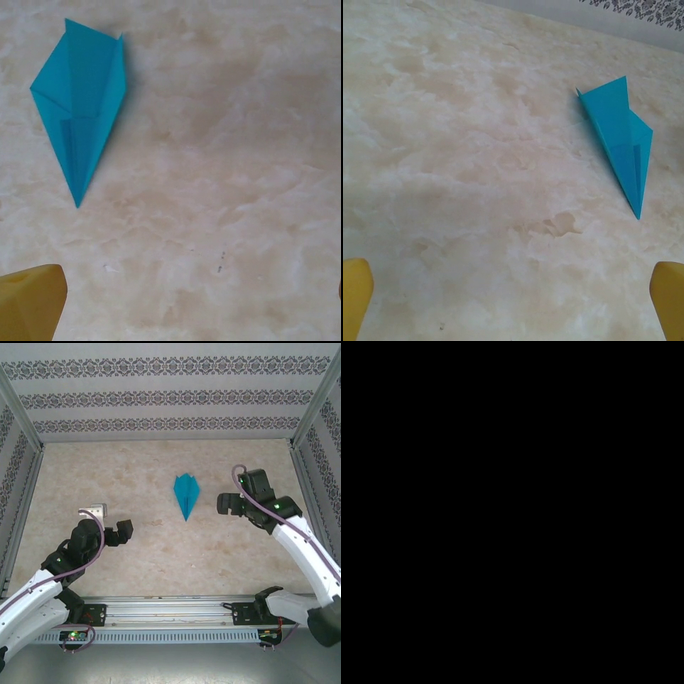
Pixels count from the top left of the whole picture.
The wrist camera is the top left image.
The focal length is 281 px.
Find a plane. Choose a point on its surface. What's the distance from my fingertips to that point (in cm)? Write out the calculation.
Where the fingertips would meet: pixel (203, 278), depth ≈ 9.3 cm
Plane: pixel (79, 114), depth ≈ 29.5 cm
Forward = object depth − fingertip depth = 29.5 − 9.3 = 20.2 cm
Right of the fingertips ≈ -13.1 cm
Down from the fingertips ≈ -9.8 cm
Straight-line distance = √(forward² + right² + down²) = √(20.2² + (-13.1)² + (-9.8)²) = 26.0 cm
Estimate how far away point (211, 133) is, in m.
0.31
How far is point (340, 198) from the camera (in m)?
0.28
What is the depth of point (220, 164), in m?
0.30
